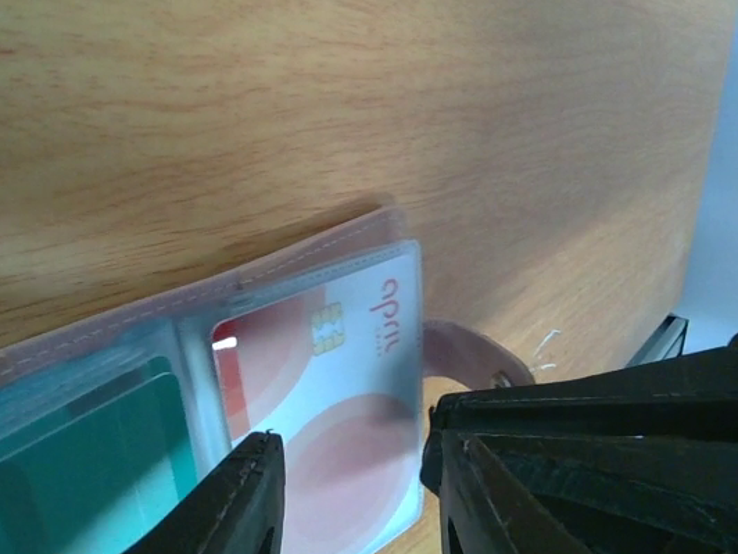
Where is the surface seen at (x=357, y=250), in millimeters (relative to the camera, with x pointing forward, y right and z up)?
(140, -3, 7)

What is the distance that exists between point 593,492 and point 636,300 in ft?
1.114

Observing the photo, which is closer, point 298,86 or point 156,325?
point 156,325

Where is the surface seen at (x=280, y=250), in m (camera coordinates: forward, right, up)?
(0.123, -0.020, 0.006)

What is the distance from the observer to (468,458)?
8.4cm

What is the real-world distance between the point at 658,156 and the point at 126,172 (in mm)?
372

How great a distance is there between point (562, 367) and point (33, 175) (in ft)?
0.935

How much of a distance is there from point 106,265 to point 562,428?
0.110m

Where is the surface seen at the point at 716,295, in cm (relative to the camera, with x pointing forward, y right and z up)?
(58.8, 37.5, -1.9)

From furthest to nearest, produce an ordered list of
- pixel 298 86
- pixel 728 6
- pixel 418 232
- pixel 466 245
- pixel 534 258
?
pixel 728 6 > pixel 534 258 > pixel 466 245 > pixel 418 232 > pixel 298 86

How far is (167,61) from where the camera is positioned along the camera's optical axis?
9.4cm

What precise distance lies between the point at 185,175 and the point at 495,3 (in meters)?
0.124

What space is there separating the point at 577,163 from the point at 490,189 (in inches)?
3.39

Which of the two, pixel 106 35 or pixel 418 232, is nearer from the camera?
pixel 106 35

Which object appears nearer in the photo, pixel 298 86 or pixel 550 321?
pixel 298 86

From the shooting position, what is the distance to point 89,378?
0.277 ft

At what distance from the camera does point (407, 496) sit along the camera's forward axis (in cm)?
16.1

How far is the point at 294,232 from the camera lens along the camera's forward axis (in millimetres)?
126

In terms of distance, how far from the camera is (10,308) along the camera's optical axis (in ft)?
0.274

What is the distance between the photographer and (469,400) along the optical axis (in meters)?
0.138

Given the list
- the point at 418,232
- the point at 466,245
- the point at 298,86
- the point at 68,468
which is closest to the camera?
the point at 68,468

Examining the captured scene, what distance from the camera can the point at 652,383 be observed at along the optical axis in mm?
131

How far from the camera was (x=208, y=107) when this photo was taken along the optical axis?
10.2 cm
